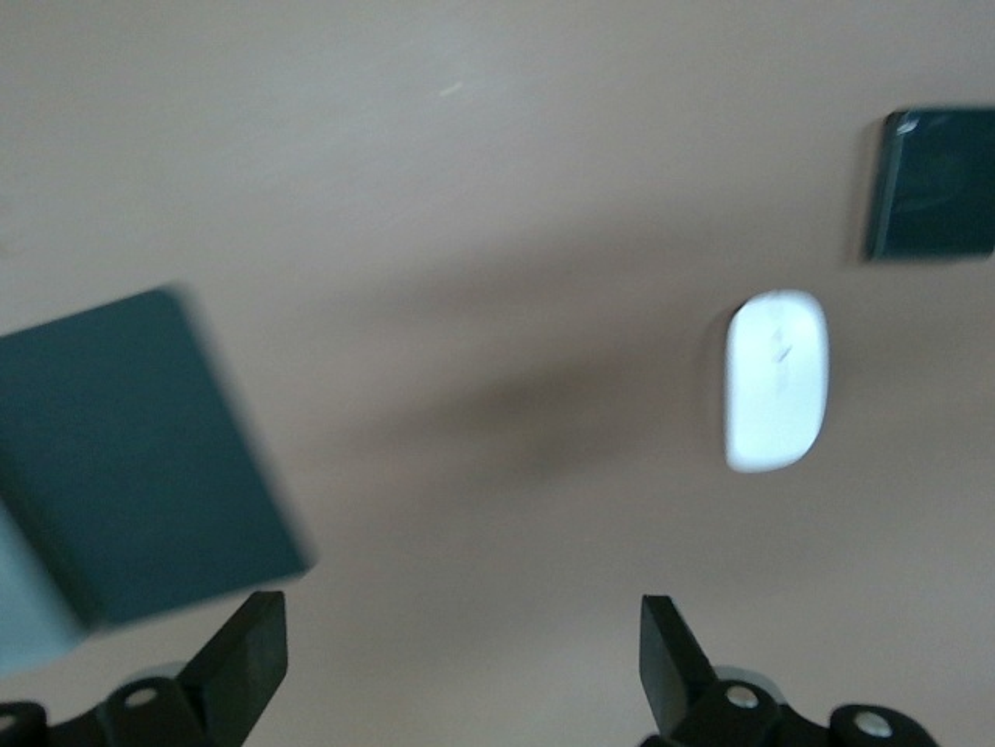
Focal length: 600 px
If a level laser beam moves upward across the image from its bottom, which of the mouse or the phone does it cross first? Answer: the mouse
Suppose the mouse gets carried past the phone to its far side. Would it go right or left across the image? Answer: right
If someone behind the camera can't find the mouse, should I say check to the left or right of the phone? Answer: left
